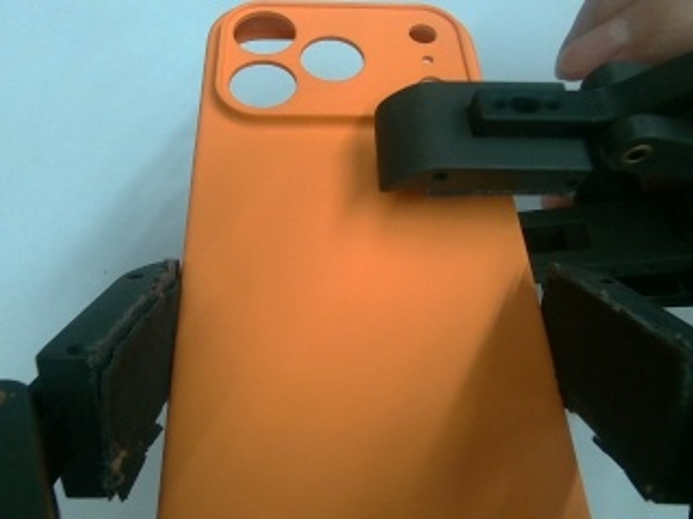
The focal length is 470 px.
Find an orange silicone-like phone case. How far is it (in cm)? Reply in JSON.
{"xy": [367, 405], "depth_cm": 8.7}
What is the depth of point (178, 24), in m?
0.25
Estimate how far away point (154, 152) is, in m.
0.22
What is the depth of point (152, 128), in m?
0.22
